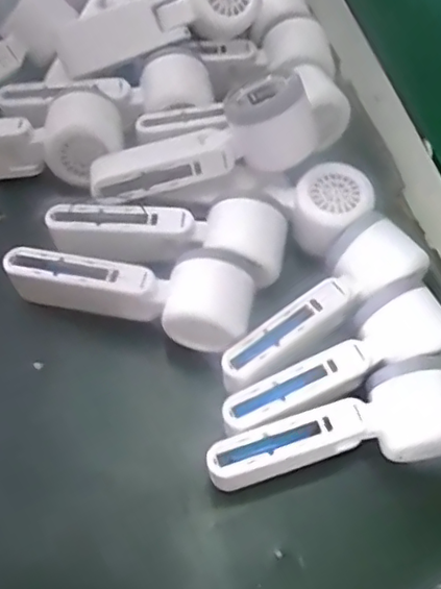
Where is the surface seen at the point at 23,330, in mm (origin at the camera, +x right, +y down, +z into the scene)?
(-135, 27, 443)

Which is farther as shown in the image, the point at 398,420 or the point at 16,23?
the point at 16,23

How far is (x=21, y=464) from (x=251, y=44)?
0.374m

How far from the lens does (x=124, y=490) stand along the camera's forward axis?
1.298ft

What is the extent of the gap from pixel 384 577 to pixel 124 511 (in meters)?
0.167

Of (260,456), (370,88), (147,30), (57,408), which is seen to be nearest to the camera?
(260,456)

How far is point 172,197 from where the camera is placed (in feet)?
1.533

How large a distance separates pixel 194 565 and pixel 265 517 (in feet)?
0.171

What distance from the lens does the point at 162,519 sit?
0.386 m

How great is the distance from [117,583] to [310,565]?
0.118m

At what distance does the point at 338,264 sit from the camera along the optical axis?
436 mm

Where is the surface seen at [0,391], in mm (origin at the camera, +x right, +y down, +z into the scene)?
(-145, 65, 423)

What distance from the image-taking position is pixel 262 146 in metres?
0.467

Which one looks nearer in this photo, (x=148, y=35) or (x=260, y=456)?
(x=260, y=456)

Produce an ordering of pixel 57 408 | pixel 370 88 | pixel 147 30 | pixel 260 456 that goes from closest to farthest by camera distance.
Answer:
1. pixel 260 456
2. pixel 57 408
3. pixel 147 30
4. pixel 370 88

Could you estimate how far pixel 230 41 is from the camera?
1.738 feet

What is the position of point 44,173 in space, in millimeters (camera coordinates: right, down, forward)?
(-131, -89, 489)

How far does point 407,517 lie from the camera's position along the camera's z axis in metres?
0.391

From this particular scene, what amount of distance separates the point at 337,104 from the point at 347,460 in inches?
10.65

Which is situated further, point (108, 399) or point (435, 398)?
point (108, 399)

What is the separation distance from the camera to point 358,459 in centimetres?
40.7

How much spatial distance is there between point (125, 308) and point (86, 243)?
0.056 m

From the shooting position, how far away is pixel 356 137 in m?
0.499
